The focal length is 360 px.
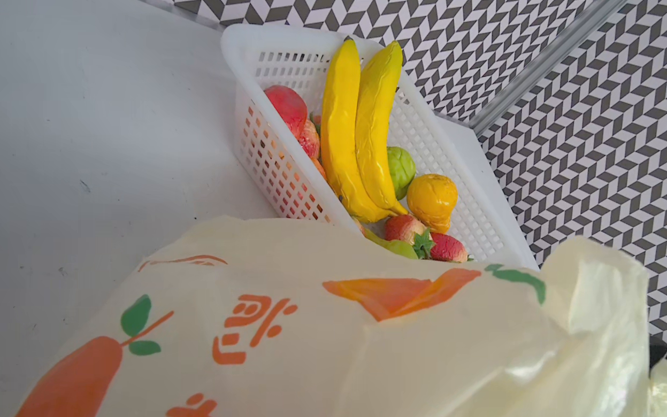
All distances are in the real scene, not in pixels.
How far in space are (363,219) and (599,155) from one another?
0.569 meters

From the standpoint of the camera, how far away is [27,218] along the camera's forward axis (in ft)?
0.965

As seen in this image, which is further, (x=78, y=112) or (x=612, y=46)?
(x=612, y=46)

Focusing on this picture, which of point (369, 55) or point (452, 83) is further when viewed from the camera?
point (452, 83)

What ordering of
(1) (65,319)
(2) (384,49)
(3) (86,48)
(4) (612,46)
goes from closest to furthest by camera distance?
(1) (65,319) → (3) (86,48) → (2) (384,49) → (4) (612,46)

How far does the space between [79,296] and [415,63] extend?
0.599 m

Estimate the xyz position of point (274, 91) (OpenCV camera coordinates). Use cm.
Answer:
(-5.0, -10.1, 39.2)

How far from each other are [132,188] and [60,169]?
0.043 meters

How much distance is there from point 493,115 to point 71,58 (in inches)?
30.32

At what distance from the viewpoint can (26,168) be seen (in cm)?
31.4

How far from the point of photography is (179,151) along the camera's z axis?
39.1 centimetres

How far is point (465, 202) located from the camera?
494mm

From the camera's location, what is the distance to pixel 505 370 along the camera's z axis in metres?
0.067

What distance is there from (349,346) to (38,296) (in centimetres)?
26.2

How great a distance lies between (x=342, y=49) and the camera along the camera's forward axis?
42.7 centimetres

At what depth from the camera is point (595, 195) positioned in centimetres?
68.4

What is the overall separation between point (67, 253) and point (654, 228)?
2.814ft

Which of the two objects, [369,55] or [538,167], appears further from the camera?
[538,167]

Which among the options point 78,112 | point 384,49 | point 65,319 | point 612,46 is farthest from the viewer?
point 612,46

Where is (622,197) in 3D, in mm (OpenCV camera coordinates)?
(584, -30, 645)

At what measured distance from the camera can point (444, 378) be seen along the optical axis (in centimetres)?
7.1

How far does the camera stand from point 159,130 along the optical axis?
0.392m

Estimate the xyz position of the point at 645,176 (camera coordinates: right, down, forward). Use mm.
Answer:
(605, -67, 617)
